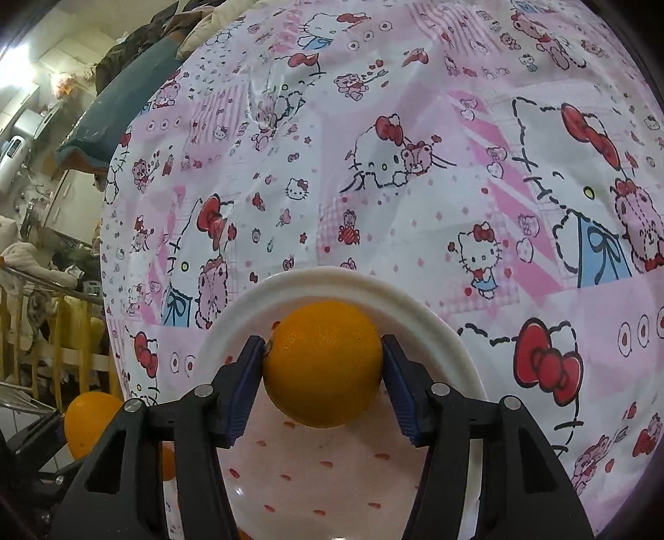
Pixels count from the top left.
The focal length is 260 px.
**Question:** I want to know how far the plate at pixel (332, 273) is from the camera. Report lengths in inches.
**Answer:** Close to 5.5in.

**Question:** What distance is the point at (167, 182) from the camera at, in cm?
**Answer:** I'd say 27.2cm.

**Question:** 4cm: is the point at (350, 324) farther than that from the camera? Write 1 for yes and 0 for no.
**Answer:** 1

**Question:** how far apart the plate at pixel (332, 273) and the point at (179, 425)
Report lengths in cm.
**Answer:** Just about 10.4cm.

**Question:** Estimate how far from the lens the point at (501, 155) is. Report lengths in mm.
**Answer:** Approximately 117mm.

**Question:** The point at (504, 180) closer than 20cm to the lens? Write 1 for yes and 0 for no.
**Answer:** 1

